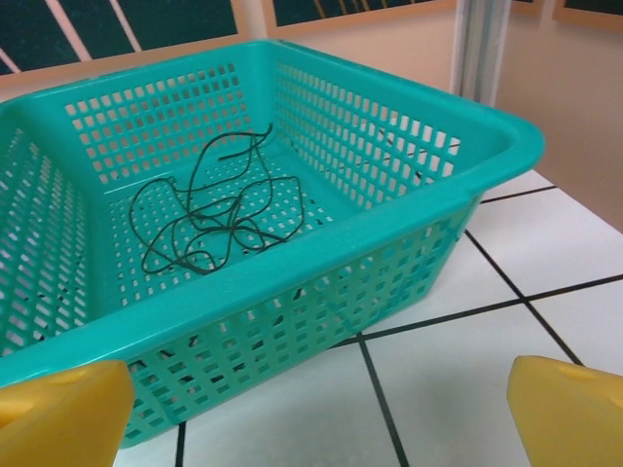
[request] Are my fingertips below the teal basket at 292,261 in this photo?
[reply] Yes.
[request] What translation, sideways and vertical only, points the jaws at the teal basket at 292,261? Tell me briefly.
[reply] Translate 0.3 in to the left and 0.5 in up.
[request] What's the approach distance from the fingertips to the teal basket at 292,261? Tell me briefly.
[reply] 1.4 in more.
